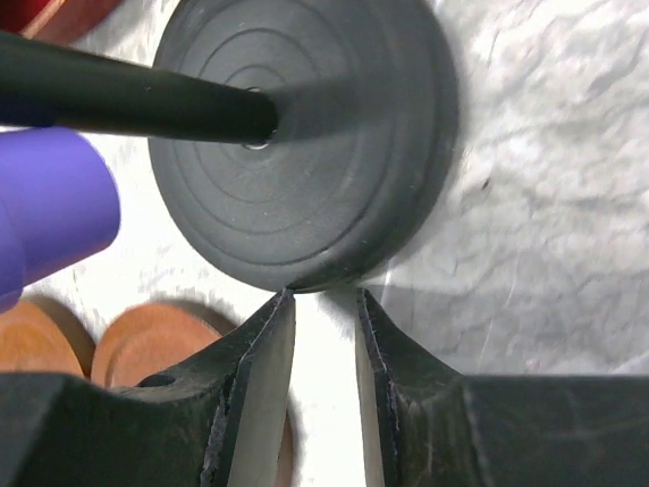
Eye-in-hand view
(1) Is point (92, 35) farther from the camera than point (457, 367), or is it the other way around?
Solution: point (92, 35)
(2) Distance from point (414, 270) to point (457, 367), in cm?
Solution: about 3.3 cm
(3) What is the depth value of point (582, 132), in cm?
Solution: about 11.4 cm
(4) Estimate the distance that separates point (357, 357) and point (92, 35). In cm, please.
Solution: about 18.0 cm
